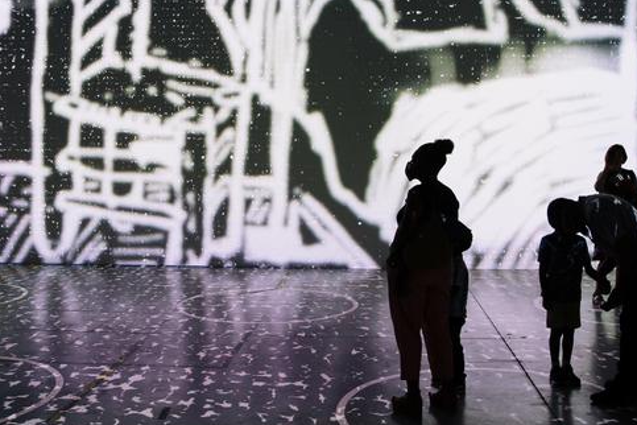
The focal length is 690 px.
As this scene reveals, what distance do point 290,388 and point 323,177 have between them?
11.9 feet

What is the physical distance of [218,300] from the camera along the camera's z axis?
5021mm

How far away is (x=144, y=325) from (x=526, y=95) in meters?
4.05

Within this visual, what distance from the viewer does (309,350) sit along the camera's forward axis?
12.0 ft

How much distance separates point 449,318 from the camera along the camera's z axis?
288 centimetres

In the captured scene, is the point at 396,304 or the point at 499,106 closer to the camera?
the point at 396,304

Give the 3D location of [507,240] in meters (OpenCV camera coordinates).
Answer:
(1.74, 0.26, 6.45)

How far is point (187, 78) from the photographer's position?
653cm

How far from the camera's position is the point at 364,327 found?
4.16 metres

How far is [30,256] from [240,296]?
2.74m

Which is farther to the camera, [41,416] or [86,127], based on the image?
[86,127]

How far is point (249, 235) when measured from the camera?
6583mm

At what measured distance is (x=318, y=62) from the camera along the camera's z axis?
21.2ft

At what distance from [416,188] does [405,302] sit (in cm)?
43

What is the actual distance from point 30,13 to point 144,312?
12.1 feet

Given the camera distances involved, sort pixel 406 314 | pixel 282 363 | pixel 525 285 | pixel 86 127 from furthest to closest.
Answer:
pixel 86 127
pixel 525 285
pixel 282 363
pixel 406 314

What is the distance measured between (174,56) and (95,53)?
79 centimetres

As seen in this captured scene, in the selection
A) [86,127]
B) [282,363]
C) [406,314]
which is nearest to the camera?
[406,314]

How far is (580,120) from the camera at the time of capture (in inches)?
248

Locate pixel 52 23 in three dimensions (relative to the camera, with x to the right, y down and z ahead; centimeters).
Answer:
(-260, -185, 664)

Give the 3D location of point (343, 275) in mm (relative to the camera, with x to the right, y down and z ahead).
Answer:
(219, 550, 6178)

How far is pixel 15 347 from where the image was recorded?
146 inches

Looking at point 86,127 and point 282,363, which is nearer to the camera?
point 282,363
